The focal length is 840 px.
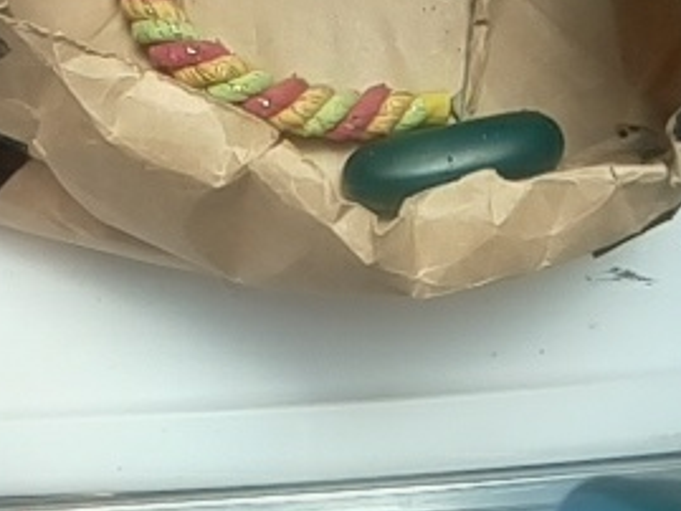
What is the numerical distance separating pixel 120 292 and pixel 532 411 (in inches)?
5.71

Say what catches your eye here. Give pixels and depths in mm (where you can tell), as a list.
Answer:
- pickle (451, 158)
- white lid (294, 378): 282 mm

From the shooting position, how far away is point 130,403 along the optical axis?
274 millimetres

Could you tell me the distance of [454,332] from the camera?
0.292m

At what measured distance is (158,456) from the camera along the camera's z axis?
0.273 meters

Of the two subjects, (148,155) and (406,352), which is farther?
(406,352)

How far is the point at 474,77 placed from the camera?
30.2cm

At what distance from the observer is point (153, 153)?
0.596 feet

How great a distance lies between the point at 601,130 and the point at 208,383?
163 mm

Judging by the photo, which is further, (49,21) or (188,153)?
(49,21)

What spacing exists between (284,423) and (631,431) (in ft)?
0.385

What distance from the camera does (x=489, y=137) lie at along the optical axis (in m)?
0.282

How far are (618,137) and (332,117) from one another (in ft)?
0.319

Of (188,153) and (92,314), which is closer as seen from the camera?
(188,153)

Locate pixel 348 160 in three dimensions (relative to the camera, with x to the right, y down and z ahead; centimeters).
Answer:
(0.3, -3.2, 29.0)

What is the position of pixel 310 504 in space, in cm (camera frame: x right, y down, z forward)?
(-0.9, 8.3, 27.8)

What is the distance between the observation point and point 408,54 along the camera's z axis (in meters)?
0.304

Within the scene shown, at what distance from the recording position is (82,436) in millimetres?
270
